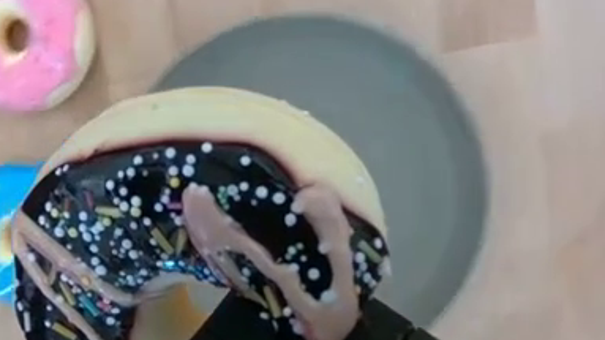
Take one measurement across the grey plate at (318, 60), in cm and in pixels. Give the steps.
Actual size ≈ 17.5 cm
Edge pixels: (240, 26), (478, 249)
Size in the image = √((478 − 240)² + (249 − 26)²) = 326 px
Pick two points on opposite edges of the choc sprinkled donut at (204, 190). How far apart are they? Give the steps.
Actual size ≈ 6.0 cm
Edge pixels: (27, 196), (358, 309)
Size in the image = √((358 − 27)² + (309 − 196)²) = 350 px
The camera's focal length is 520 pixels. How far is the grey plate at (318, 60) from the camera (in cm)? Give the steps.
Distance from the camera = focal length × actual size ÷ size in the image = 520 × 17.5 ÷ 326 = 27.9 cm
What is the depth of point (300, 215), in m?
0.078
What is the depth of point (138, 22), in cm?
28.5
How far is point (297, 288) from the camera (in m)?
0.080
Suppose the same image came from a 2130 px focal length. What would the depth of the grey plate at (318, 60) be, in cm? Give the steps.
Distance from the camera = focal length × actual size ÷ size in the image = 2130 × 17.5 ÷ 326 = 114.3 cm
